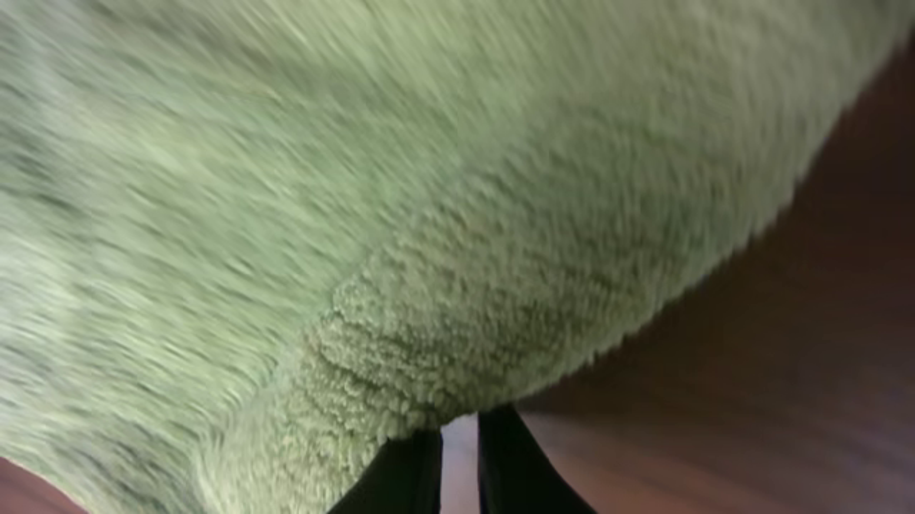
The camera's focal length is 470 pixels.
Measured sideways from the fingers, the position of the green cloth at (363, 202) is 1.7 centimetres left.
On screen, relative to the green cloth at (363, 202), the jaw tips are lower.
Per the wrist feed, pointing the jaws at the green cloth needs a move up.
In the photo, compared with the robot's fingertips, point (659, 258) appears higher.
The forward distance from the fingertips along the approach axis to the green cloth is 1.5 centimetres.
